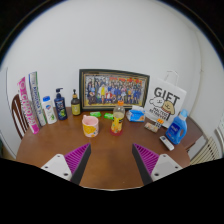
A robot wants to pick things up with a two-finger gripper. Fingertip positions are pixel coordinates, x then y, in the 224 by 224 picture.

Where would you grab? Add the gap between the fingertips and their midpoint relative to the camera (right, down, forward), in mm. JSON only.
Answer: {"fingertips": [[113, 106], [125, 107]], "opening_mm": 62, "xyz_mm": [37, -24, 450]}

